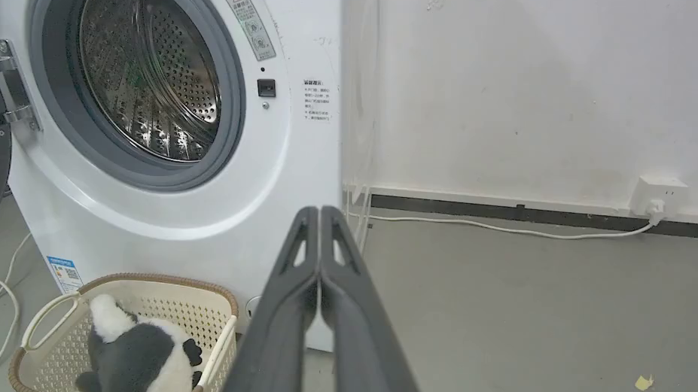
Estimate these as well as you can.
- I'm trying to tell which is farther from the camera, the spot at pixel column 96, row 188 or the spot at pixel column 469, row 357.
- The spot at pixel column 469, row 357 is farther.
- How far are the spot at pixel column 207, row 168 and the spot at pixel column 16, row 104 from each other?
- Roughly 326 millimetres in a straight line.
- What's the range from the camera to the spot at pixel column 182, row 223?
- It's 579 millimetres away.
- If you measured from the camera, would the spot at pixel column 467, row 138 or the spot at pixel column 358, row 121 be closer?
- The spot at pixel column 358, row 121 is closer to the camera.
- Kindly provide the distance between the spot at pixel column 358, row 121 and the spot at pixel column 96, row 188.
- Around 451 millimetres.
